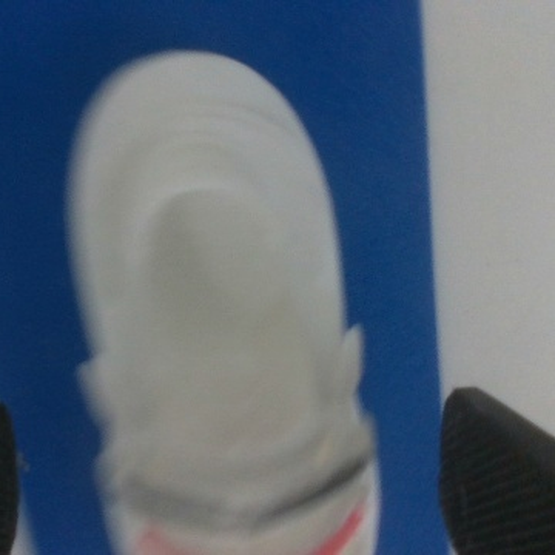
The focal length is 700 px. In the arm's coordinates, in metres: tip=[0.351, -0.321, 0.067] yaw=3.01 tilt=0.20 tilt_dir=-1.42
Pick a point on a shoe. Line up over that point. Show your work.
Shoe: at (210, 309)
Spot straight below the gripper: (242, 374)
Offset right in the image ≈ -0.007 m
Offset up in the image ≈ 0.015 m
Image right, in the arm's axes = (cos(yaw), sin(yaw)) = (cos(3.01), sin(3.01)) = (-0.991, 0.131)
Image up, in the arm's axes = (-sin(yaw), cos(yaw)) = (-0.131, -0.991)
Move = offset right * image right + offset up * image up = -0.007 * (-0.991, 0.131) + 0.015 * (-0.131, -0.991) = (0.005, -0.016) m
New position = tip + move = (0.351, -0.321) + (0.005, -0.016) = (0.356, -0.337) m
Length of the move = sqrt(0.005^2 + (-0.016)^2) = 0.017 m
Already lined up (within 0.02 m)? 0.017 < 0.02, so yes
